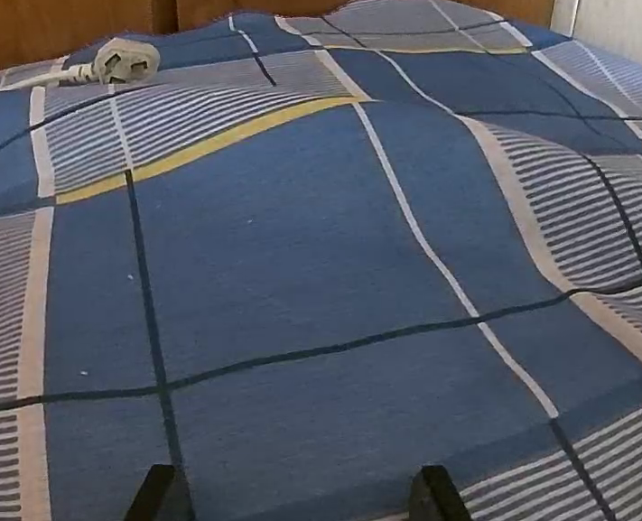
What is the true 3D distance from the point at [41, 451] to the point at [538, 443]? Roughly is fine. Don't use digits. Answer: thirteen centimetres
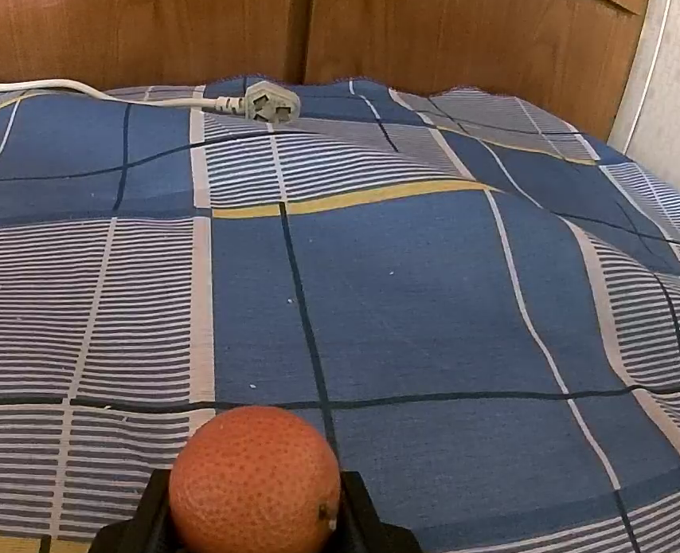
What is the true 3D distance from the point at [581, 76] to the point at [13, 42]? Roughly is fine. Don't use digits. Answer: fifty-seven centimetres
